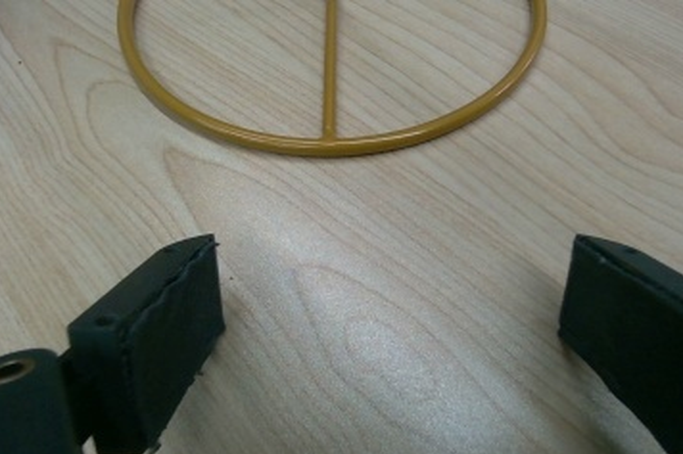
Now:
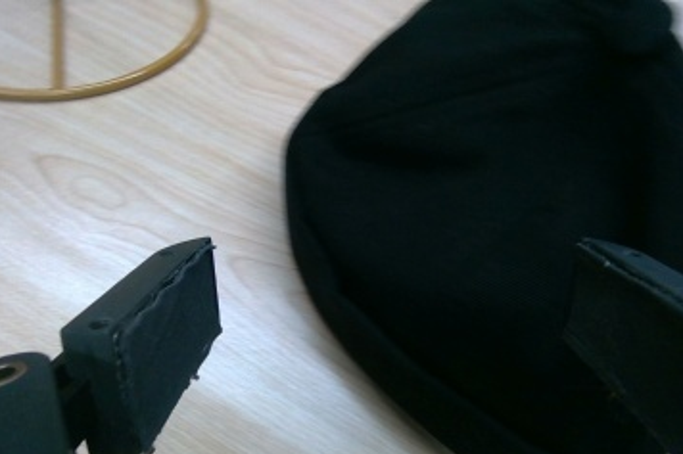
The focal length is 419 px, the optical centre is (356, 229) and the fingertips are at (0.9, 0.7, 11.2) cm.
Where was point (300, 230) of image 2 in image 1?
out of view
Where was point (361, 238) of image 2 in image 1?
out of view
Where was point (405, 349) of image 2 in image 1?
out of view
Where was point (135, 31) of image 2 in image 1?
[436, 41]
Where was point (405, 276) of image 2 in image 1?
out of view
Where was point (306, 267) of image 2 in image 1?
out of view
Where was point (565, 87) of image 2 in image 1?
out of view
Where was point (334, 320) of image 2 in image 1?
out of view
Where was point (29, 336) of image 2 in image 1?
out of view
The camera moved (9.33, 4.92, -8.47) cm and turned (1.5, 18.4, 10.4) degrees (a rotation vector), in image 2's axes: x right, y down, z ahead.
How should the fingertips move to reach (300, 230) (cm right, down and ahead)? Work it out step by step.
In image 1: out of view, so can't triangulate
Estimated depth ≈ 16.0 cm
Right of the camera = (x - centre x) × depth / focal length = (300 - 356) × 16.0 / 419 = -2.1 cm
Down from the camera = (y - centre y) × depth / focal length = (230 - 229) × 16.0 / 419 = 0.0 cm
Offset = (right, down, depth) - fingertips = (-2.1, 0.0, 16.0) - (0.9, 0.7, 11.2) = (-3.0, -0.7, 4.8) cm
Between the fingers? no
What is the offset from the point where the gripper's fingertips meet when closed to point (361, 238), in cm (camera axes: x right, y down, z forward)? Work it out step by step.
In image 1: out of view, so can't triangulate
Estimated depth ≈ 15.0 cm
Right of the camera = (x - centre x) × depth / focal length = (361 - 356) × 15.0 / 419 = 0.2 cm
Down from the camera = (y - centre y) × depth / focal length = (238 - 229) × 15.0 / 419 = 0.3 cm
Offset = (right, down, depth) - fingertips = (0.2, 0.3, 15.0) - (0.9, 0.7, 11.2) = (-0.7, -0.4, 3.8) cm
Between the fingers? no
